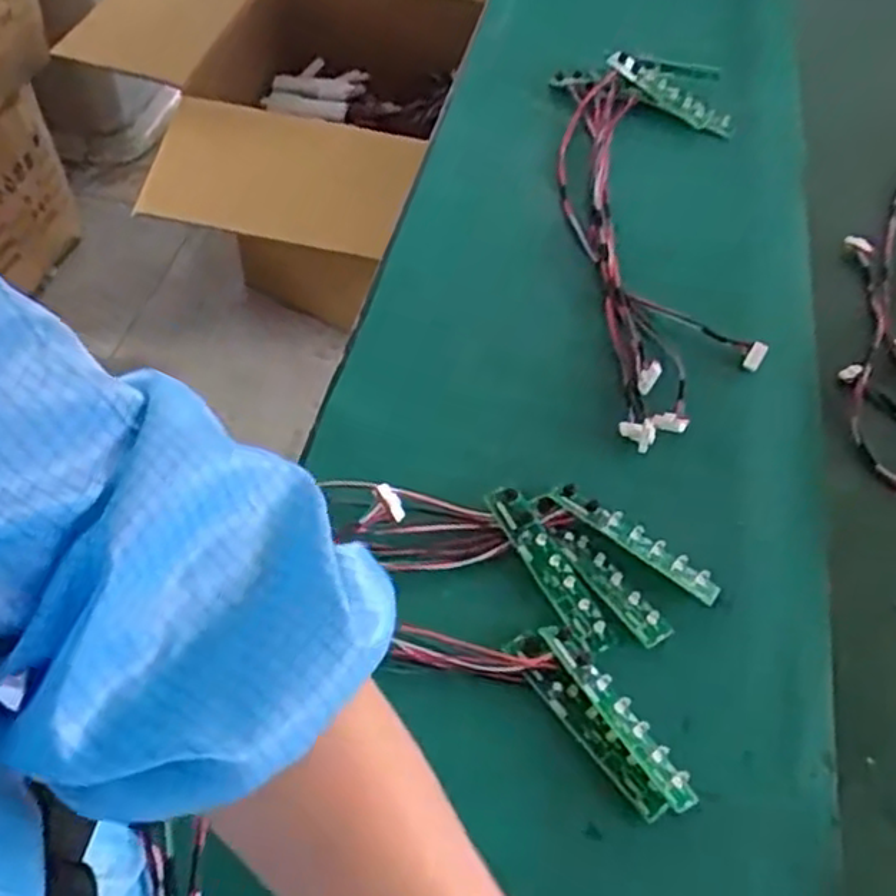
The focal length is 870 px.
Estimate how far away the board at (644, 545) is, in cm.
55.0
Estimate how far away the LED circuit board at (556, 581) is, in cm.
53.3
